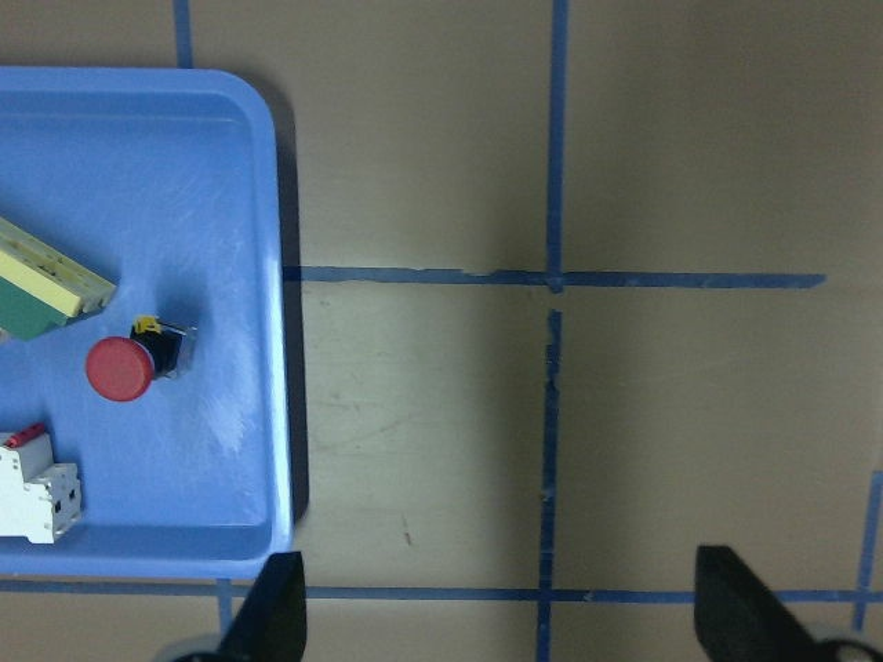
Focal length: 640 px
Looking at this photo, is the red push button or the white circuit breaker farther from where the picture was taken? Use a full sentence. Ranking the red push button and the white circuit breaker by depth, the farther comes out as the white circuit breaker.
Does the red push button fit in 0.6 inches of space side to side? No
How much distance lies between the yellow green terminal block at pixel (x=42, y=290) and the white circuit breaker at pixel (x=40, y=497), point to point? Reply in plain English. Straight-line distance, the yellow green terminal block at pixel (x=42, y=290) to the white circuit breaker at pixel (x=40, y=497): 5.7 inches.
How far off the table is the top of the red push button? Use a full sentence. Measured up from the table, the highest point of the red push button is at 3.1 inches.
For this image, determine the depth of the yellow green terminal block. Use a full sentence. In camera coordinates, the yellow green terminal block has a depth of 15.4 inches.
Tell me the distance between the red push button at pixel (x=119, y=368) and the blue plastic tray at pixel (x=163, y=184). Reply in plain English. Straight-line distance, the red push button at pixel (x=119, y=368) to the blue plastic tray at pixel (x=163, y=184): 5.2 inches.
